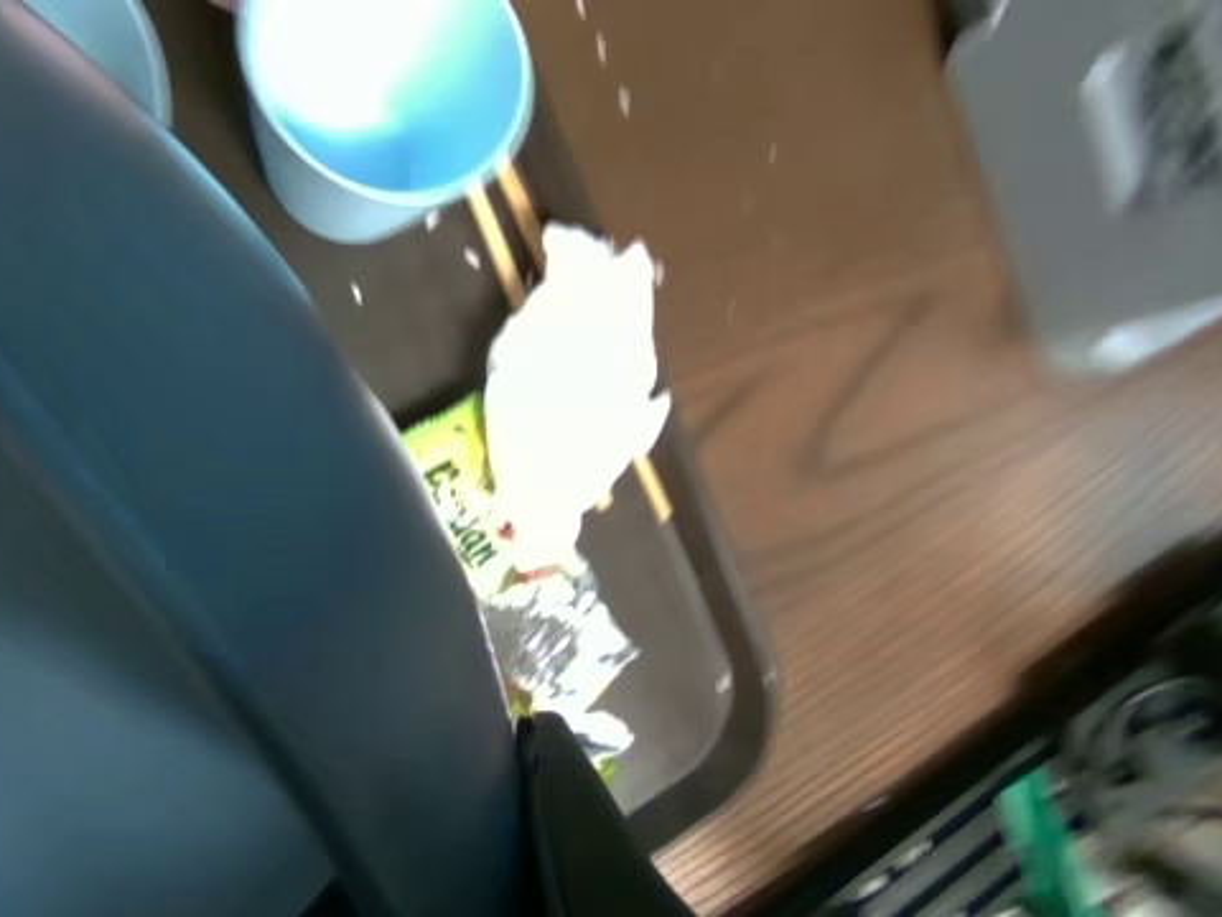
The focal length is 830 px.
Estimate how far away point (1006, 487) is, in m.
0.404
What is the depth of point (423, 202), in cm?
21.8
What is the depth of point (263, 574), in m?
0.054
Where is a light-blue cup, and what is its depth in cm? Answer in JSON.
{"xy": [393, 85], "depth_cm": 27.5}
